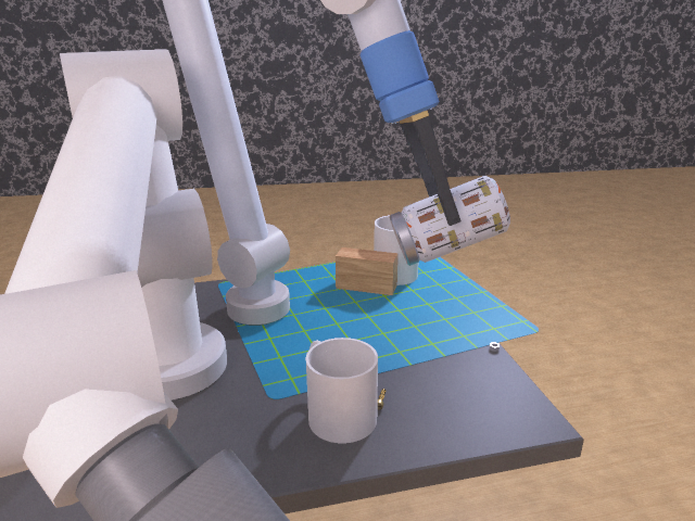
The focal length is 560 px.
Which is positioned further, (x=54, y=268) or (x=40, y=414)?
(x=54, y=268)

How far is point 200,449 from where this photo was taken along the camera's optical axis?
2.004 ft

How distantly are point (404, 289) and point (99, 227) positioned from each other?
60.7 cm

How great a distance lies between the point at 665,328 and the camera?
2094 mm

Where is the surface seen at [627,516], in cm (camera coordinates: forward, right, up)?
(133.0, 66.1, -60.4)

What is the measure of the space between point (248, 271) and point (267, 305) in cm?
6.2

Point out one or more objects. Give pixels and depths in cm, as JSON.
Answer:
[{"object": "mug", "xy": [342, 398], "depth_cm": 59.3}, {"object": "jar", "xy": [432, 227], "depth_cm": 62.9}, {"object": "block", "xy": [366, 270], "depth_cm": 92.4}]

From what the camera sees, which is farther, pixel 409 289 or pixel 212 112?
pixel 409 289

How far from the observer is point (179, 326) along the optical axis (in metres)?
0.685

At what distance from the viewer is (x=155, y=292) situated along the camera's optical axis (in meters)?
0.655

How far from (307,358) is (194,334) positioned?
0.176 m

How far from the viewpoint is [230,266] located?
0.823 m

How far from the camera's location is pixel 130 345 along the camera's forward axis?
32.5 centimetres

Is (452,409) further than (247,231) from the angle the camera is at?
No

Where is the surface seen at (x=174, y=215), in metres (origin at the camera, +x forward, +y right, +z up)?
(0.634, -0.195, 0.051)

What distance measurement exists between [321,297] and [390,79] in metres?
0.423

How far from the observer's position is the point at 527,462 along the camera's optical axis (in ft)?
2.028

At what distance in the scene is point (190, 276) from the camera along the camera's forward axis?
2.192ft
